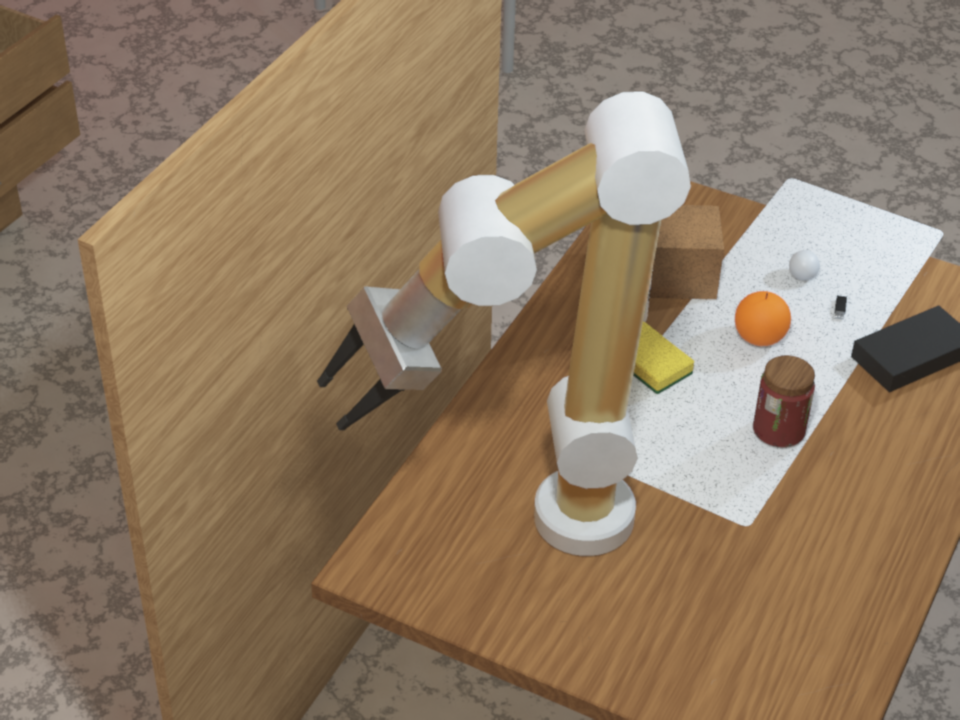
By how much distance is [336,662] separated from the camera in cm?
290.0

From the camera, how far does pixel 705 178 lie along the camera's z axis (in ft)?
12.852

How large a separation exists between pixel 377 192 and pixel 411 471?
0.449m

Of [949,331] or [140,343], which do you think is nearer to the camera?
[140,343]

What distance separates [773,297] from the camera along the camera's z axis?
2331 mm

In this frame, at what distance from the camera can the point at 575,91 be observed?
415.7 cm

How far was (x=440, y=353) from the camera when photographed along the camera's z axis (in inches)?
112.63

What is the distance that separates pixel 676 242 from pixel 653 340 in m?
0.145

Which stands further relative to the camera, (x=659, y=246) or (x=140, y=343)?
(x=659, y=246)

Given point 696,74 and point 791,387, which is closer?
point 791,387

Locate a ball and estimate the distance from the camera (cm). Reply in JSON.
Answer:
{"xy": [804, 265], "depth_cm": 243.2}

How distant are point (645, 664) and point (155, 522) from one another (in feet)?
2.068

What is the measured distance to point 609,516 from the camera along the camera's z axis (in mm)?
2085

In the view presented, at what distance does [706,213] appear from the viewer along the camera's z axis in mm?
2422

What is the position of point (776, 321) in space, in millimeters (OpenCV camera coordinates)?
(390, -51, 2315)

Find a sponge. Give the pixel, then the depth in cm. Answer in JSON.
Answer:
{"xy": [660, 361], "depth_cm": 229.9}

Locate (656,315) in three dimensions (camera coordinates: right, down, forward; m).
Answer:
(0.241, -0.061, 2.403)

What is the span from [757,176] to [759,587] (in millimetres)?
2010

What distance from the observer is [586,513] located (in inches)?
81.40
